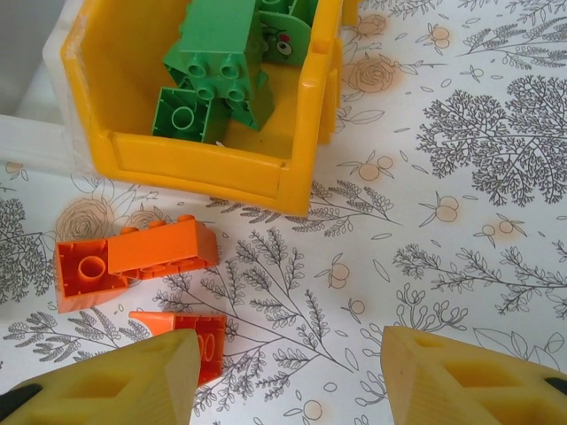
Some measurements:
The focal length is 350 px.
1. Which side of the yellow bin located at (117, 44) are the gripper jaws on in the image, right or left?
right
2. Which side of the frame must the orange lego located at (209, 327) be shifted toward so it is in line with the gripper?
right
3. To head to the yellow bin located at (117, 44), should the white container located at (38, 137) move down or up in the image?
up
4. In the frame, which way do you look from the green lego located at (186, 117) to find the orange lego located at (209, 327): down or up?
down
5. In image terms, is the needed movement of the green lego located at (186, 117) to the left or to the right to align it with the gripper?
right
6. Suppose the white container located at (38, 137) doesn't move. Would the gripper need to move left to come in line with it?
yes
